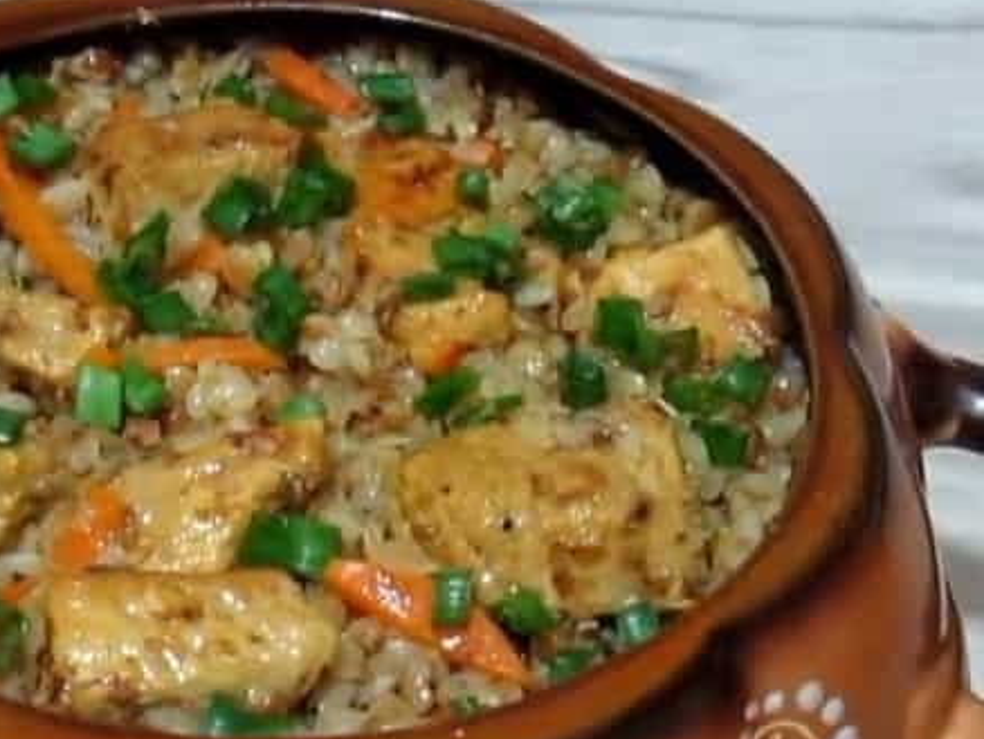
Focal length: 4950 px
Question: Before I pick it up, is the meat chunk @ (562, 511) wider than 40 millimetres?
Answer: no

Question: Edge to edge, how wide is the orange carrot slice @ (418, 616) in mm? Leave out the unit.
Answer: 9

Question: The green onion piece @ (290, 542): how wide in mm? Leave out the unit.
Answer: 8

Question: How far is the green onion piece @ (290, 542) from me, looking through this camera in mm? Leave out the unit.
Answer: 710

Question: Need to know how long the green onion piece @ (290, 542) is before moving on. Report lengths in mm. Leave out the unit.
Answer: 14

